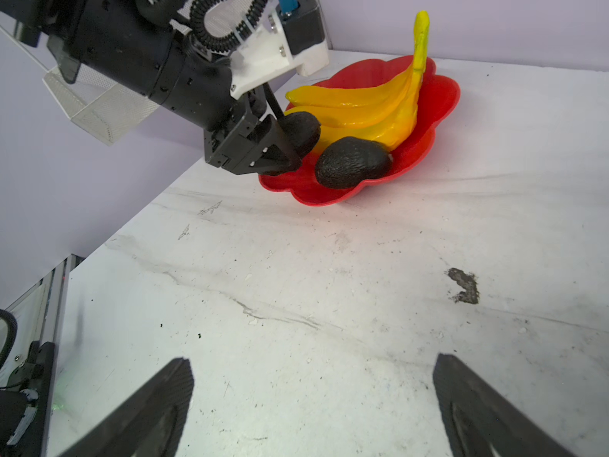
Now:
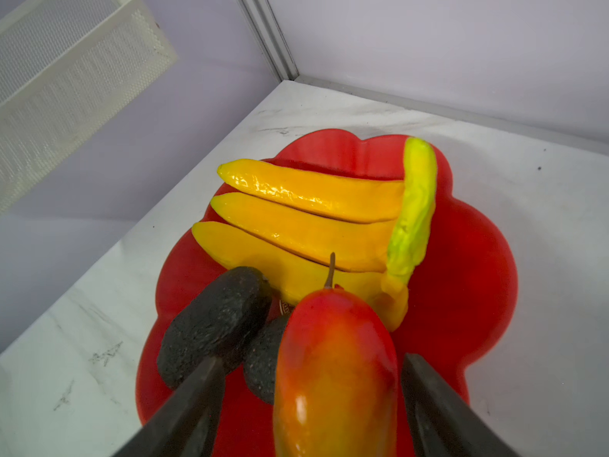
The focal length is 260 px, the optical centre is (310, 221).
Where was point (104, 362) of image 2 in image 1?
[210, 212]
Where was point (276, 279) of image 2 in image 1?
[336, 131]
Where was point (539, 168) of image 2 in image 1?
[488, 75]
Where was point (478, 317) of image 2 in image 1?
[442, 112]
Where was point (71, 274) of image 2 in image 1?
[159, 185]
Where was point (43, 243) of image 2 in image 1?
[147, 156]
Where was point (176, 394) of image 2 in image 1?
on the gripper
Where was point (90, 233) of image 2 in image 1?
[176, 154]
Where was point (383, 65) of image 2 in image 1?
[397, 32]
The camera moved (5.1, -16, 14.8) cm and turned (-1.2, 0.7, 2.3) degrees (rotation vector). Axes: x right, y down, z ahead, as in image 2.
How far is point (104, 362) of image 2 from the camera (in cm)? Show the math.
Same point in image 1: (210, 212)
Lens distortion: small, but non-square pixels can throw off triangulation
Estimated depth ≈ 27.9 cm
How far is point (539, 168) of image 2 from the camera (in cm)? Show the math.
Same point in image 1: (488, 75)
Lens distortion: small, but non-square pixels can throw off triangulation
Estimated depth ≈ 19.1 cm
